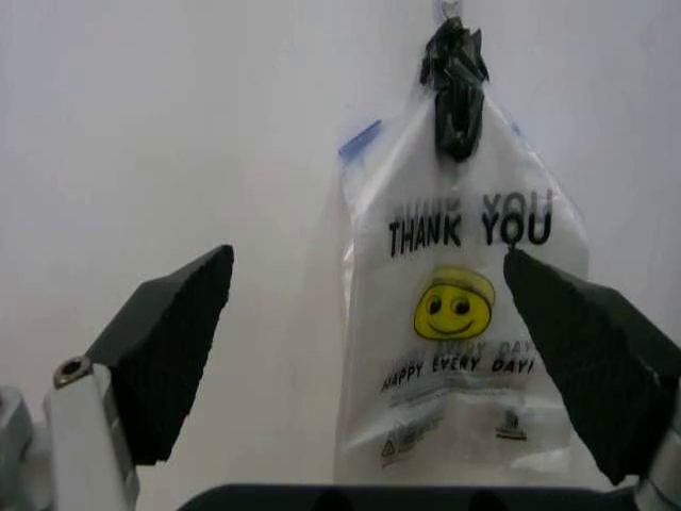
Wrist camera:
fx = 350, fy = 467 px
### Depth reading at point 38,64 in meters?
0.335 m

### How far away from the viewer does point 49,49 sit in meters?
0.336 m

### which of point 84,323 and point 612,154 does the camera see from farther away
Point 612,154

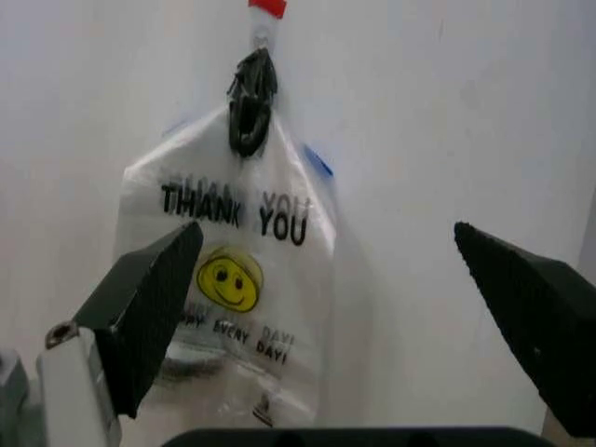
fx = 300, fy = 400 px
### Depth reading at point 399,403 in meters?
0.478 m

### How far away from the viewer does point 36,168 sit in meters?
0.524 m

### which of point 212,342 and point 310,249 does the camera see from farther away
Point 212,342

